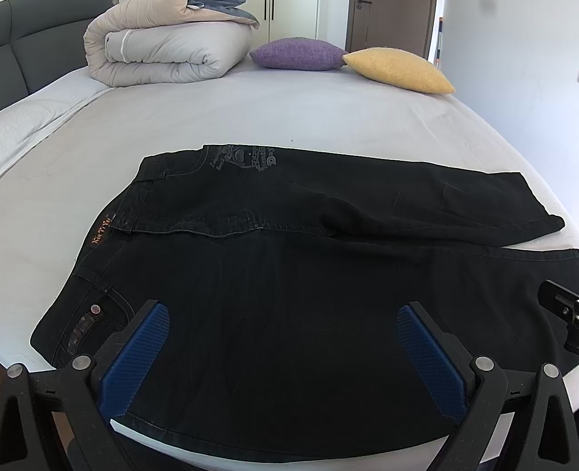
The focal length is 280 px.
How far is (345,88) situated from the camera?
85.8 centimetres

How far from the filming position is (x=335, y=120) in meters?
0.65

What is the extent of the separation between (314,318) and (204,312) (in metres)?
0.11

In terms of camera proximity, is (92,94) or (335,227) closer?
(335,227)

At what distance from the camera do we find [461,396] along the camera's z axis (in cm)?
6.1

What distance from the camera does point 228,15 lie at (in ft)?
3.03

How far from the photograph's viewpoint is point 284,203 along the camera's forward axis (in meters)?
0.38

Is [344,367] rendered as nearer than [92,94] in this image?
Yes

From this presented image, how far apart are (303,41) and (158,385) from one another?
4.121 feet

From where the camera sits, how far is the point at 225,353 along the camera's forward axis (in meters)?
0.24

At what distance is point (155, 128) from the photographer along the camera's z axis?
0.61 metres

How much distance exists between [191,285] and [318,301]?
0.451 ft

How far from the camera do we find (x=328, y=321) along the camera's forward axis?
0.27 meters

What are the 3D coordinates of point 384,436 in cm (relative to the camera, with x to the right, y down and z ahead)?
(8.6, 18.2, 19.4)

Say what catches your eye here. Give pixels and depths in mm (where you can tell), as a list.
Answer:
- white bed (291, 122): 625 mm
- purple cushion (298, 53): 976 mm
- yellow cushion (399, 70): 891 mm
- rolled duvet (169, 45): 801 mm
- wall (562, 45)

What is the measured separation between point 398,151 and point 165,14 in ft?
3.34

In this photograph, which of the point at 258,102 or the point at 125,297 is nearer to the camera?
the point at 125,297

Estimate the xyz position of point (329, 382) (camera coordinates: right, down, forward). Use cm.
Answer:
(3.7, 13.4, 23.0)
